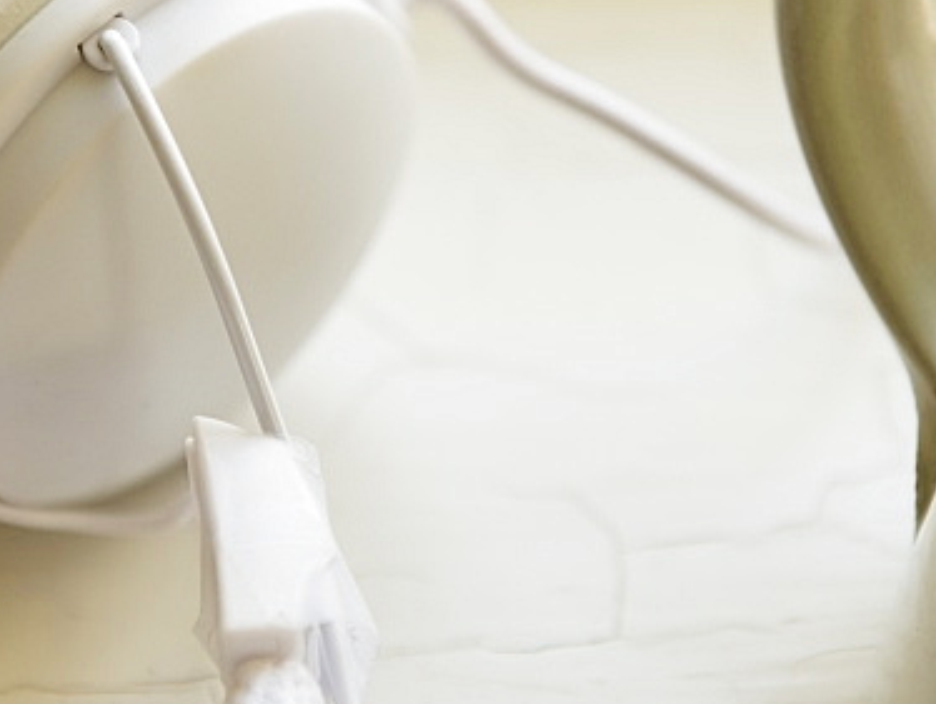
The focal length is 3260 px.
How far are the white plastic clip at (269, 552) and the mug handle at (919, 41) from each other in centimetres? A rough figure will do. Return JSON.
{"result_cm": 8}
The spot at pixel (93, 1) and the spot at pixel (729, 33): which is further from the camera? Return JSON.
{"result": "spot at pixel (729, 33)"}
What is the direct line distance between the spot at pixel (384, 444) and the spot at pixel (93, 1) in centimetres? A rough figure will do. Return JSON.
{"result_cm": 8}
In this picture, how far from the camera is the mug handle at (919, 41) in centimetres? A rough figure will do. Return JSON.
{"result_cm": 33}
How far does the white plastic clip at (269, 552) lie from the point of view of this shot in centimetres? A rough figure will do. Return JSON.
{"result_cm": 32}
What is the depth value of the spot at pixel (276, 635) in centimetres? A rough figure will do. Return JSON.
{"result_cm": 31}
How far is the spot at pixel (384, 444) from where the picture was taken in centimetres? A rough figure will do. Return JSON.
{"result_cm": 39}
